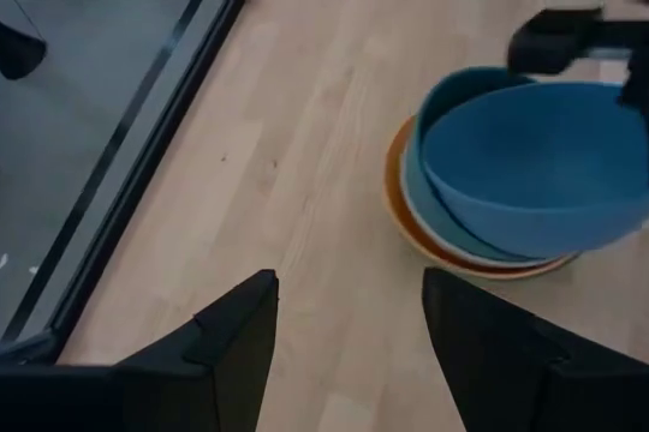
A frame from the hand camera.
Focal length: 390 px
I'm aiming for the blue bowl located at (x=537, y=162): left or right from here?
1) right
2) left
1)
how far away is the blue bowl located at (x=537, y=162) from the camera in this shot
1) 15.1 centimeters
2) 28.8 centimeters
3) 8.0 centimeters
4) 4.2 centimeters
2)
